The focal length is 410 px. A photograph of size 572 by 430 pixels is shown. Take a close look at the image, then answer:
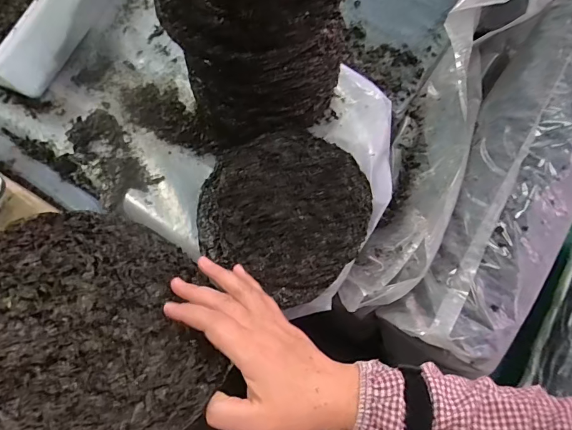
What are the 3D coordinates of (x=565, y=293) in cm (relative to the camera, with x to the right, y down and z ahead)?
(81.8, 22.9, 118.6)

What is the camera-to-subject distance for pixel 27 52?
52.1 cm

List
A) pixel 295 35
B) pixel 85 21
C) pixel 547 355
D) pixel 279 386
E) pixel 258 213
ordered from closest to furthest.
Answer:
pixel 279 386 → pixel 295 35 → pixel 258 213 → pixel 85 21 → pixel 547 355

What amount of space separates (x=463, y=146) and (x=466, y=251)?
0.628 ft

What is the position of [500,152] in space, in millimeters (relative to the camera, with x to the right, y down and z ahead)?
(343, -100, 648)

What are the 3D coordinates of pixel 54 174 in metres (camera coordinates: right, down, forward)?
(-0.319, -0.056, 0.559)

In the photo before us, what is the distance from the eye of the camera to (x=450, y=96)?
706 millimetres

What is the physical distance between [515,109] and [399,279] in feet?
1.17

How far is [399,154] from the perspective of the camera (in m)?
0.71

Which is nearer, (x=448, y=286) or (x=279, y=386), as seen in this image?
(x=279, y=386)

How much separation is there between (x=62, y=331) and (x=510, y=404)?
0.34 meters

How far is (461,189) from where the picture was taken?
62.8 cm

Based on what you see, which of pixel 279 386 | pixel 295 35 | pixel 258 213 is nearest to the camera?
pixel 279 386

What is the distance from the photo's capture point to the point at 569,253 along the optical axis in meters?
1.25

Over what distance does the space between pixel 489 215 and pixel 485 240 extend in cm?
4.2

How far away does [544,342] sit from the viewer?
3.798 feet

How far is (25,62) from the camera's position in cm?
52.8

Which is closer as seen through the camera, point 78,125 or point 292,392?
point 292,392

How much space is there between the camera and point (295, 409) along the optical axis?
288 millimetres

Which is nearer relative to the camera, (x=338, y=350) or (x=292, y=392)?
(x=292, y=392)

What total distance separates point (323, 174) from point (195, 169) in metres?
0.18

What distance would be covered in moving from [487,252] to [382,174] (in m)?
0.18

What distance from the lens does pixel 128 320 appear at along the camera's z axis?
32.1 centimetres
